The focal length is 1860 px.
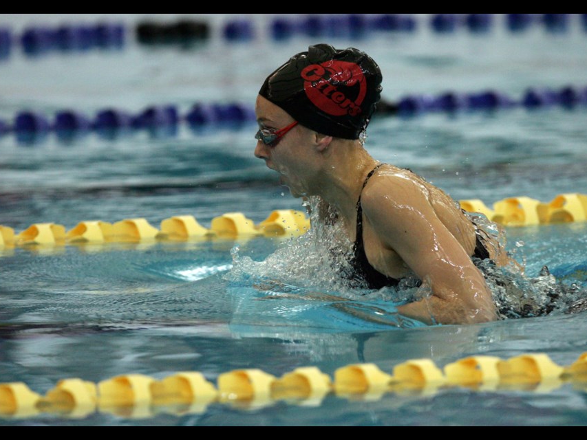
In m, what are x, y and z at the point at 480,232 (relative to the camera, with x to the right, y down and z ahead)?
(0.61, 0.04, 6.05)

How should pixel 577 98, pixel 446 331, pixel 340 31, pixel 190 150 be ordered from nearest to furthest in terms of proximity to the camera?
pixel 446 331 → pixel 190 150 → pixel 577 98 → pixel 340 31

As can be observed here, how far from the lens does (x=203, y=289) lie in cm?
697

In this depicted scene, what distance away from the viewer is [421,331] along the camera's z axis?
551 cm

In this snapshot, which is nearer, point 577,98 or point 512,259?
point 512,259

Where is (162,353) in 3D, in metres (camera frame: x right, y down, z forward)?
(-0.37, 0.38, 5.33)

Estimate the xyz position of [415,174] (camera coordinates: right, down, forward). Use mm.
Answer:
(364, -135, 5546)

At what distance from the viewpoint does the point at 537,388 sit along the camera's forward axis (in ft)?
15.3

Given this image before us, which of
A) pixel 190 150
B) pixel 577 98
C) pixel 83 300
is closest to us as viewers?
pixel 83 300

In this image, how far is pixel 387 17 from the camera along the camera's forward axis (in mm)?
25934

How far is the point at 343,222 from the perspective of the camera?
19.5 feet

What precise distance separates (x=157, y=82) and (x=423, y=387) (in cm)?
1657

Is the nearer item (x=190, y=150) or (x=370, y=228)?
(x=370, y=228)

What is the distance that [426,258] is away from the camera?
17.0 ft

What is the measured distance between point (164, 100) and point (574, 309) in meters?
13.6

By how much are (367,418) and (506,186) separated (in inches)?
294

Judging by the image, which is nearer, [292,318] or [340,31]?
[292,318]

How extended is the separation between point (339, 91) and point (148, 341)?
0.95 metres

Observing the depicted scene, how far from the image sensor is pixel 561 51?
77.3 feet

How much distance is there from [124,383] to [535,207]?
5.36 metres

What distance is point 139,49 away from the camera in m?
24.6

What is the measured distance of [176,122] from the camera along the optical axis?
1769cm

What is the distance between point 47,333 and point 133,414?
1438 millimetres
